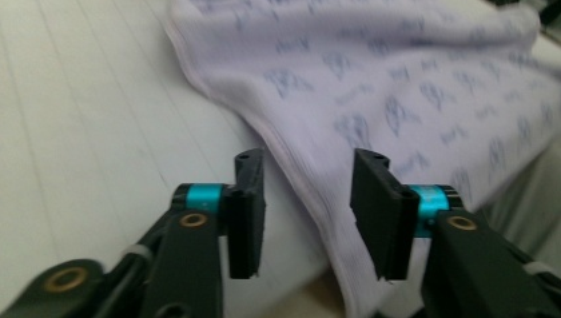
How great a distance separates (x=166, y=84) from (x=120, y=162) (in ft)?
0.17

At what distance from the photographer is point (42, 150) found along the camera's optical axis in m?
0.11

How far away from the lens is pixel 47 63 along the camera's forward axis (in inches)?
5.52

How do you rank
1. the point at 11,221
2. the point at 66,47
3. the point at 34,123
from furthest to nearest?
the point at 66,47 > the point at 34,123 > the point at 11,221

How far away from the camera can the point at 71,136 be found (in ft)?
0.39

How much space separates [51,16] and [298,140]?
16.1cm

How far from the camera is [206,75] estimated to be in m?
0.15

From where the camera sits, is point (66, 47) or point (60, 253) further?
point (66, 47)

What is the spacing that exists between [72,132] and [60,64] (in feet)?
0.15

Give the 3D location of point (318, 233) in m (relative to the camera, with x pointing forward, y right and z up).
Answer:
(0.103, 0.013, -0.026)

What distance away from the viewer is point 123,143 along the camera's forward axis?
124mm

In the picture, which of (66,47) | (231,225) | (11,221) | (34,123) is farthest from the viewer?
(66,47)

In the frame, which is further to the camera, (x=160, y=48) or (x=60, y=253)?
(x=160, y=48)

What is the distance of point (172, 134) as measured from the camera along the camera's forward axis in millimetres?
133

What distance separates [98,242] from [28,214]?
2.5 cm

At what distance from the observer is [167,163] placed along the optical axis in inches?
4.86

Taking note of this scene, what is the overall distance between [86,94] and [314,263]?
127 millimetres

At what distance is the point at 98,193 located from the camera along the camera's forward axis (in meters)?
0.11

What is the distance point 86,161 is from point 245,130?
0.219 feet

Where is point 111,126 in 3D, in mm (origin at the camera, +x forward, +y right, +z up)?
(128, -75, 14)

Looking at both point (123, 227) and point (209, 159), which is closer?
point (123, 227)

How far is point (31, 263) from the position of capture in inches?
3.51

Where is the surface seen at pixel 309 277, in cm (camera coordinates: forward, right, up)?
(11.0, 1.1, -4.5)
